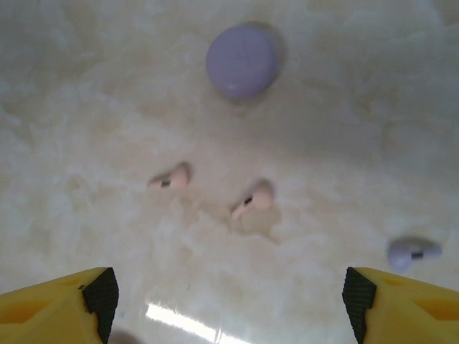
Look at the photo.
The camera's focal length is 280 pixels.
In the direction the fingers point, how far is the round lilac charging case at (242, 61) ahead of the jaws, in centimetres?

15 centimetres

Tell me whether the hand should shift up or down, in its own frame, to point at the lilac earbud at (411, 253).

down

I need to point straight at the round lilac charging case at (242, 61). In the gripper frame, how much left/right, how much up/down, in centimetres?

right 1 centimetre, then up 6 centimetres

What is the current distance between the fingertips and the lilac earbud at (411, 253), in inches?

5 inches

